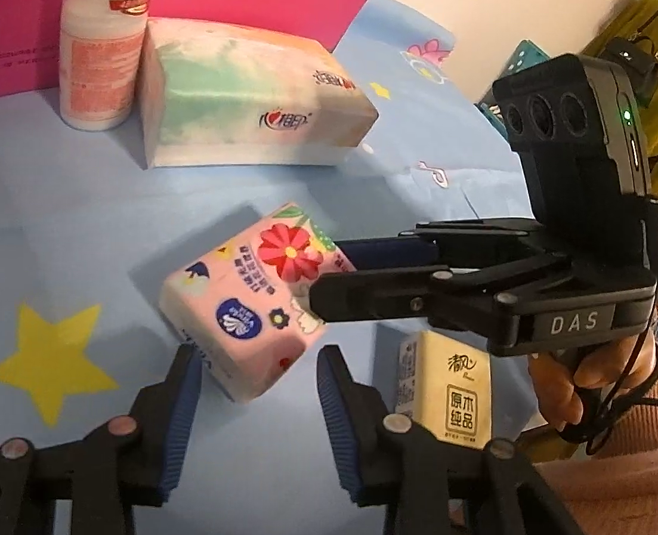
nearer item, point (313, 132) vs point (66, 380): point (66, 380)
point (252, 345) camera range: 12.3 centimeters
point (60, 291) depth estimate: 11.7 centimeters
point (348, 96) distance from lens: 19.3 centimeters
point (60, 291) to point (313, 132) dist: 15.1 centimeters
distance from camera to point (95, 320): 12.0 centimeters
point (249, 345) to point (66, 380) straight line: 7.1 centimeters
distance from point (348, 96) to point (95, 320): 17.2 centimeters
